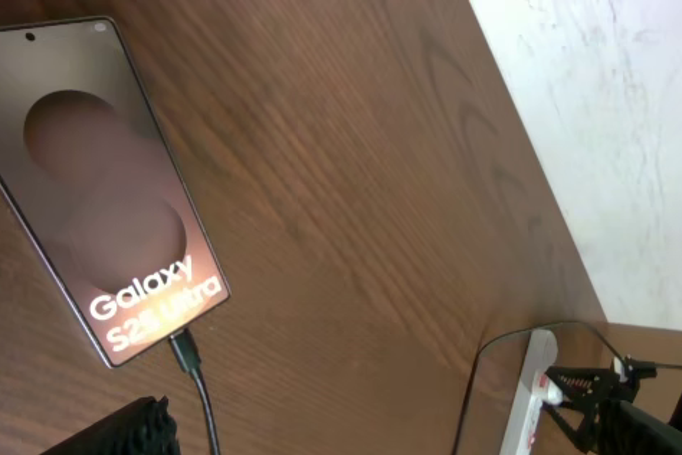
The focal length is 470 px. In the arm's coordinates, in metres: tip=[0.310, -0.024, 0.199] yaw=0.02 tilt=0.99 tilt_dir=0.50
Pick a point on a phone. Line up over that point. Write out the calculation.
Phone: at (39, 81)
Where the gripper would land: (35, 311)
Gap right in the image ≈ 0.001 m
Gap up in the image ≈ 0.104 m
Image right, in the arm's axes = (cos(yaw), sin(yaw)) = (cos(0.02), sin(0.02)) = (1.000, 0.020)
Image up, in the arm's axes = (-sin(yaw), cos(yaw)) = (-0.020, 1.000)
Move = gap right × image right + gap up × image up = 0.001 × (1.000, 0.020) + 0.104 × (-0.020, 1.000) = (-0.001, 0.104) m
Target = tip + move = (0.310, -0.024) + (-0.001, 0.104) = (0.309, 0.080) m
Length of the move = √((-0.001)² + 0.104²) = 0.104 m
Lined up already (within 0.02 m)? 0.104 ≥ 0.02, so no
